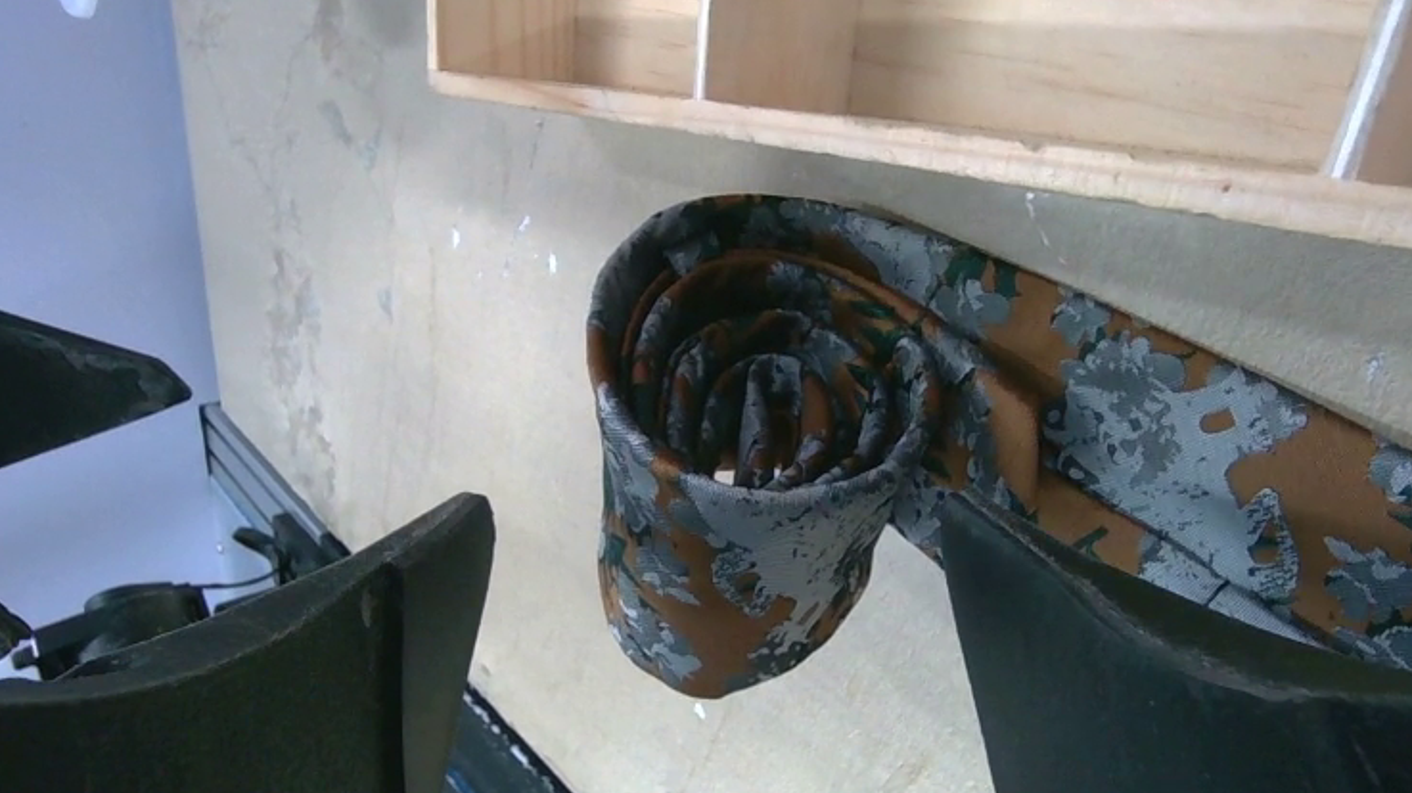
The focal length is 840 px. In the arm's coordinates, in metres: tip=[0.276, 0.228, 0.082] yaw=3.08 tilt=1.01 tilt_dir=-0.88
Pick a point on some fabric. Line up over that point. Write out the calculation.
Fabric: pixel (842, 364)
Spot straight below the gripper: (715, 506)
Gap right in the picture ≈ -0.014 m (measured parallel to the ground, though from here the point appears right of the landing spot)
Gap up in the picture ≈ 0.018 m
Picture right, in the arm's axes = (cos(yaw), sin(yaw)) = (cos(3.08), sin(3.08)) = (-0.998, 0.062)
Picture up, in the arm's axes = (-sin(yaw), cos(yaw)) = (-0.062, -0.998)
Move = gap right × picture right + gap up × picture up = -0.014 × (-0.998, 0.062) + 0.018 × (-0.062, -0.998) = (0.013, -0.019) m
Goal = tip + move = (0.276, 0.228) + (0.013, -0.019) = (0.289, 0.209) m
Length of the move = √(0.013² + (-0.019)²) = 0.023 m
Lined up already (within 0.02 m)? 0.023 ≥ 0.02, so no
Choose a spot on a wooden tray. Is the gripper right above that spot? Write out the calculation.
Wooden tray: pixel (1269, 87)
Spot straight below the gripper: (715, 506)
Gap right in the picture ≈ 0.061 m
Gap up in the picture ≈ 0.072 m
Picture right, in the arm's axes = (cos(yaw), sin(yaw)) = (cos(3.08), sin(3.08)) = (-0.998, 0.062)
Picture up, in the arm's axes = (-sin(yaw), cos(yaw)) = (-0.062, -0.998)
Move = gap right × picture right + gap up × picture up = 0.061 × (-0.998, 0.062) + 0.072 × (-0.062, -0.998) = (-0.065, -0.068) m
Goal = tip + move = (0.276, 0.228) + (-0.065, -0.068) = (0.211, 0.160) m
Length of the move = √((-0.065)² + (-0.068)²) = 0.094 m
Lined up (within 0.02 m)? 0.094 ≥ 0.02, so no
